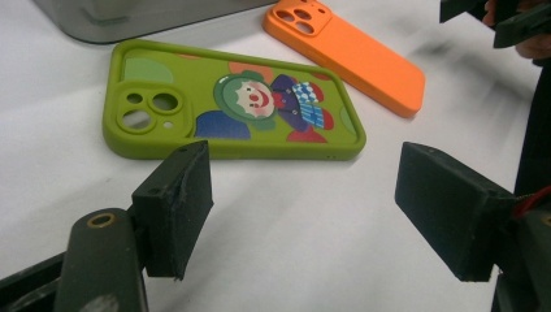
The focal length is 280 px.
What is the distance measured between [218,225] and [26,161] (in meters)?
0.087

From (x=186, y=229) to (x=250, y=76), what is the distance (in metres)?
0.129

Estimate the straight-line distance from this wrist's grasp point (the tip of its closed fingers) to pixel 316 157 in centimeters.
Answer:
6.3

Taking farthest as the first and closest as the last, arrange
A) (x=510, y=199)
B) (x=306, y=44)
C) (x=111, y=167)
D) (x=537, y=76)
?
(x=537, y=76), (x=306, y=44), (x=111, y=167), (x=510, y=199)

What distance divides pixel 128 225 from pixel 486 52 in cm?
49.2

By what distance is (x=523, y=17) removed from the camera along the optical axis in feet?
0.747

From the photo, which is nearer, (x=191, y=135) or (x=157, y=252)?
(x=157, y=252)

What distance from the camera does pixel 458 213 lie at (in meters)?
0.075

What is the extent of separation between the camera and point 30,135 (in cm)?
12.7

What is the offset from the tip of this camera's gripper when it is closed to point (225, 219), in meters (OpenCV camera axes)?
(-0.034, 0.028, 0.025)

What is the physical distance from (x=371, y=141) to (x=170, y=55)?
146 mm

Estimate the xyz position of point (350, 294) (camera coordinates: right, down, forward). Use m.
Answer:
(0.037, 0.068, 0.138)

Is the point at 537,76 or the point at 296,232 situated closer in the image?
the point at 296,232

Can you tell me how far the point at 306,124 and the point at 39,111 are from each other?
0.456 feet

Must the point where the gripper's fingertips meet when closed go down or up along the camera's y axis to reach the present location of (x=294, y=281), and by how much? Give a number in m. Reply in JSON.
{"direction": "down", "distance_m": 0.057}

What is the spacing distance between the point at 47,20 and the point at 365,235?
0.223 m

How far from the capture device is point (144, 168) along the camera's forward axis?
13.6 centimetres

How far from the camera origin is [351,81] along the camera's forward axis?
0.760 ft

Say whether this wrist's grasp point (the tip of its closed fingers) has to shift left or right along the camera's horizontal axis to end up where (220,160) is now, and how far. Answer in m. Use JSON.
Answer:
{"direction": "left", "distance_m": 0.040}

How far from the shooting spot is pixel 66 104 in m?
0.141

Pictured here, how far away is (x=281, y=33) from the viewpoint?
9.03 inches

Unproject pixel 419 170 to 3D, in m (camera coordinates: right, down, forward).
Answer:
(0.046, 0.005, 0.091)

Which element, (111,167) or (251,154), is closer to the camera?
(111,167)

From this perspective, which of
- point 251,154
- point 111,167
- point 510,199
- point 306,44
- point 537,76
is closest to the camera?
point 510,199

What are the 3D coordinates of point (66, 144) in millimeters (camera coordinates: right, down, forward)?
(-97, -5, 130)

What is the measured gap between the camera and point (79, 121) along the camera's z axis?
0.453 ft

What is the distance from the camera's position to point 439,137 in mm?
241
